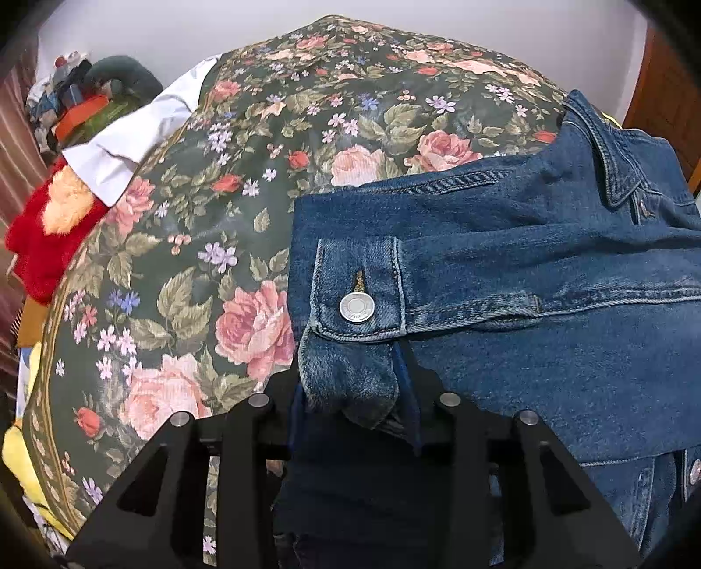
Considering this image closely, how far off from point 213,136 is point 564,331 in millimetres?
299

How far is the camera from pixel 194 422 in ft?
0.217

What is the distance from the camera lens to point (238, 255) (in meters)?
0.171

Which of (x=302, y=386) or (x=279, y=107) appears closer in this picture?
(x=302, y=386)

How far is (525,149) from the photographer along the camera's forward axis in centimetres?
15.3

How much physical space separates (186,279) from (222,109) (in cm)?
27.1

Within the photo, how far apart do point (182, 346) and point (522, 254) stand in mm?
192

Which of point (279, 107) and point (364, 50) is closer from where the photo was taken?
point (279, 107)

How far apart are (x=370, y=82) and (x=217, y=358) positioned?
25.8 centimetres

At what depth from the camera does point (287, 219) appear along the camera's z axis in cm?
18.6

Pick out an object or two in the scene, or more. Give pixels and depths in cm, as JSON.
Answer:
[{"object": "bed", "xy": [246, 184], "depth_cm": 18.9}]

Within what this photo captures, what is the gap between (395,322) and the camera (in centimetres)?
11.5

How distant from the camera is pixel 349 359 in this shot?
0.342 ft

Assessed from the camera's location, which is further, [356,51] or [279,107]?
[356,51]

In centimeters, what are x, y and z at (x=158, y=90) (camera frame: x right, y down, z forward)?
(-101.6, -101.3, 86.1)

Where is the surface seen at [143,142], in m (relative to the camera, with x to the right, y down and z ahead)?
(-0.316, -0.212, 0.275)

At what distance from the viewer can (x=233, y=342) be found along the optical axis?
0.144 metres

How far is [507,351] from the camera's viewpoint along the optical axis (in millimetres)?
104
